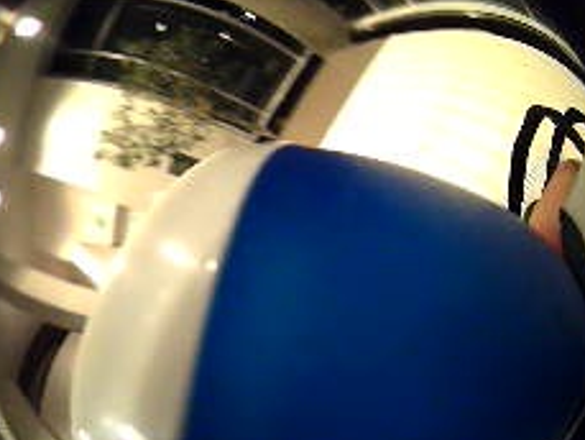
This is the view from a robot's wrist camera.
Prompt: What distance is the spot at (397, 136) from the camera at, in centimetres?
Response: 45.8

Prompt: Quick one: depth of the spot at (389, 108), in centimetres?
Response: 50.0

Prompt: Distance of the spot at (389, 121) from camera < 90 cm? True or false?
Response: true

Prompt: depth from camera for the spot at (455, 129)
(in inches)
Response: 12.8

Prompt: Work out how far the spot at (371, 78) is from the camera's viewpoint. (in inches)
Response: 23.4

